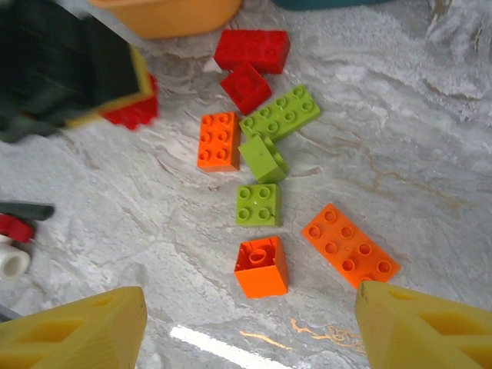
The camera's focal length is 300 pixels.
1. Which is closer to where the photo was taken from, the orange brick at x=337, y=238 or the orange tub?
orange brick
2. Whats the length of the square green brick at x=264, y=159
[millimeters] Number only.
39
